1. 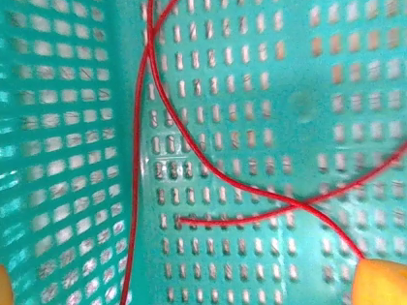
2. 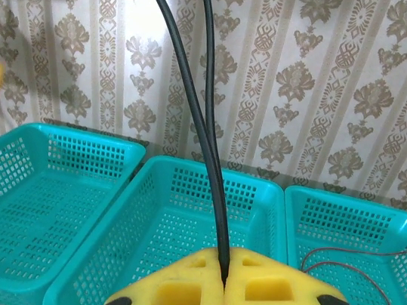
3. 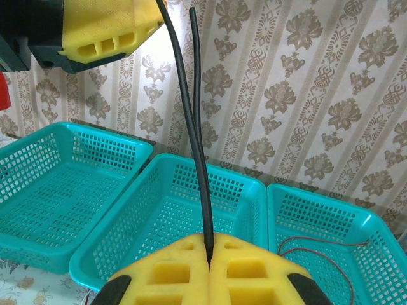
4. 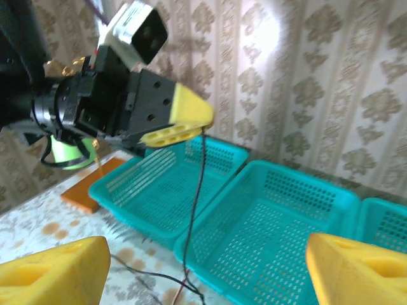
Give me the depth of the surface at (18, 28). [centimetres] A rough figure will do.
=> roughly 19 cm
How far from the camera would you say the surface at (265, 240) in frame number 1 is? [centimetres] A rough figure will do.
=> roughly 22 cm
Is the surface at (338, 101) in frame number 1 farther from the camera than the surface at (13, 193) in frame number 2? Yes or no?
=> no
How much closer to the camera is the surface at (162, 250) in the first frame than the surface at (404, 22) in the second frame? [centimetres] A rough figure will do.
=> 21 cm
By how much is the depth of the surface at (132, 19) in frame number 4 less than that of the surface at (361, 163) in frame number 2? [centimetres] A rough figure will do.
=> 36 cm
